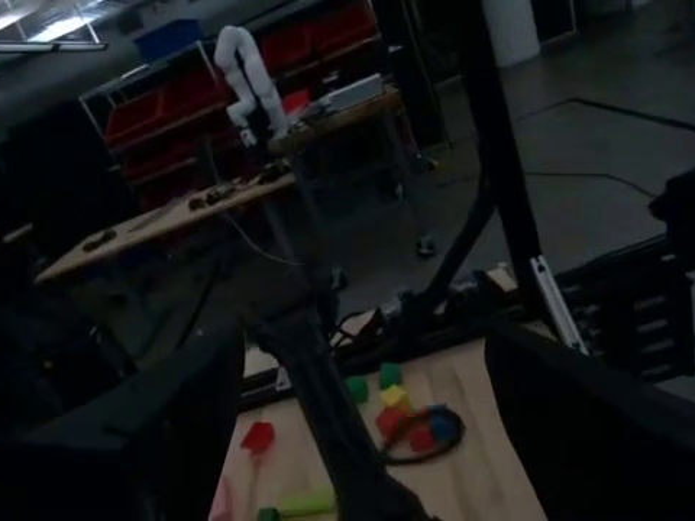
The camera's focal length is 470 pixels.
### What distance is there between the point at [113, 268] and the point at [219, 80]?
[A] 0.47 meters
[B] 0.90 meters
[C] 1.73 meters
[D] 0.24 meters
[C] 1.73 meters

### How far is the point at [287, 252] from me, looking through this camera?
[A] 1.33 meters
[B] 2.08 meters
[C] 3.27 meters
[C] 3.27 meters

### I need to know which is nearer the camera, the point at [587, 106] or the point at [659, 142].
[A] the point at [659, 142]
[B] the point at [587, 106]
[A] the point at [659, 142]

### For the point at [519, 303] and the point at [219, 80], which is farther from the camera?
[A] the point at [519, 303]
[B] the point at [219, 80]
[B] the point at [219, 80]

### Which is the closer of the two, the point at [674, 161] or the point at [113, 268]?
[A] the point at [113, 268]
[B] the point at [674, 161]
[B] the point at [674, 161]

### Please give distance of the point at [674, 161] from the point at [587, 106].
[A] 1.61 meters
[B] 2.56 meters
[A] 1.61 meters

